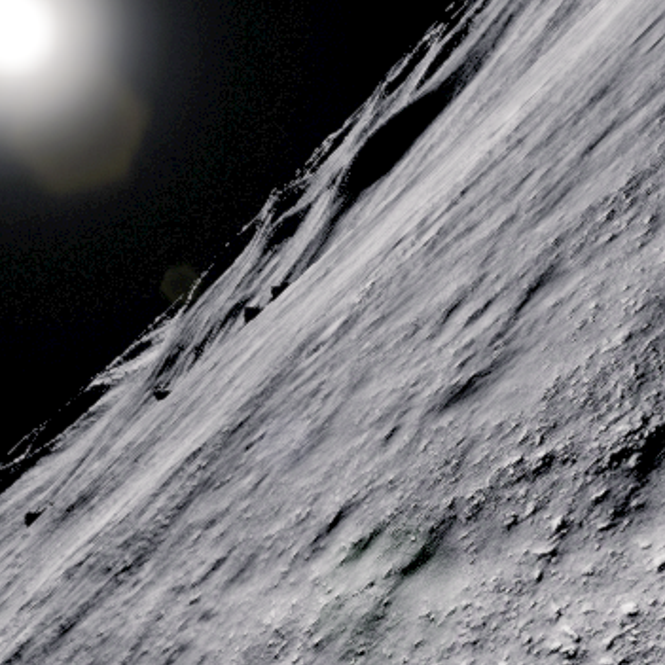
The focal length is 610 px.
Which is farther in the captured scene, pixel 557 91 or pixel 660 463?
pixel 557 91

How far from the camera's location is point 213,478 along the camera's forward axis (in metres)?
15.1

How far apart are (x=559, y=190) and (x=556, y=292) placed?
138 inches

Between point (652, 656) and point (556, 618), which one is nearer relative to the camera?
point (652, 656)

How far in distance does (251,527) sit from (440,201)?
1218 centimetres

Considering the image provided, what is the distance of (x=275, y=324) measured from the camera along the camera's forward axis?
1150 inches

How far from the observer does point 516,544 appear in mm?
5150

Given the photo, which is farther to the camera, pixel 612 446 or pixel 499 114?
pixel 499 114

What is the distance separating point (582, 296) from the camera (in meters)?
7.39

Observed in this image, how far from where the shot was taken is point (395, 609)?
561 cm

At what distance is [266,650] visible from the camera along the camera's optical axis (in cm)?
668

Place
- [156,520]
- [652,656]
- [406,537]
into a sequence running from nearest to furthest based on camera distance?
[652,656] → [406,537] → [156,520]

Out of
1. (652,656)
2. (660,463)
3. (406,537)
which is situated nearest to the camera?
(652,656)

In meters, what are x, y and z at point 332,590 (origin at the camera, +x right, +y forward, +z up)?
(-0.04, 6.67, -2.84)

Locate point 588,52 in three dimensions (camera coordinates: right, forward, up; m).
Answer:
(6.42, 17.53, 7.26)

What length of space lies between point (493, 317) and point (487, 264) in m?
2.23

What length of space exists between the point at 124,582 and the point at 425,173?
73.4 feet

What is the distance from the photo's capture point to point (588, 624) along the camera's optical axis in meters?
4.09

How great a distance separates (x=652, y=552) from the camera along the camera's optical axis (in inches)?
165

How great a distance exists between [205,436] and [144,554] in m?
6.57

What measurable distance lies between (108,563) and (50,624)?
255 centimetres

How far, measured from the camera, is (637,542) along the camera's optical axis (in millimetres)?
4337

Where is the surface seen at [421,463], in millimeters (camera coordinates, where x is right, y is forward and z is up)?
(973, 7344, -1546)
